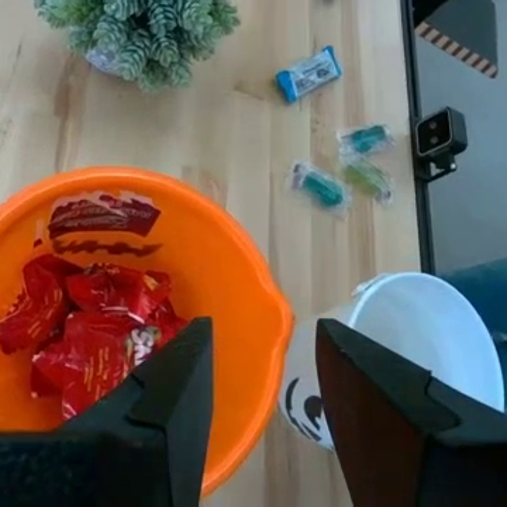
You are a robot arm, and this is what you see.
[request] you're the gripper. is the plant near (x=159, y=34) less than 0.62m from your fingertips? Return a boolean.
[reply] True
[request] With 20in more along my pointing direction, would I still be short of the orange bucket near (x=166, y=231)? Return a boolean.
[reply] False
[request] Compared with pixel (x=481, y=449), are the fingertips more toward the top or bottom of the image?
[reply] Top
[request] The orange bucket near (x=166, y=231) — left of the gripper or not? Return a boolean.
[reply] True
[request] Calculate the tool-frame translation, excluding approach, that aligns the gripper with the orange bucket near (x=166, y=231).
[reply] 0.046m to the left; 0.024m down
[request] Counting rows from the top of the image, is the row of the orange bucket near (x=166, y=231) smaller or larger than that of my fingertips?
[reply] Smaller
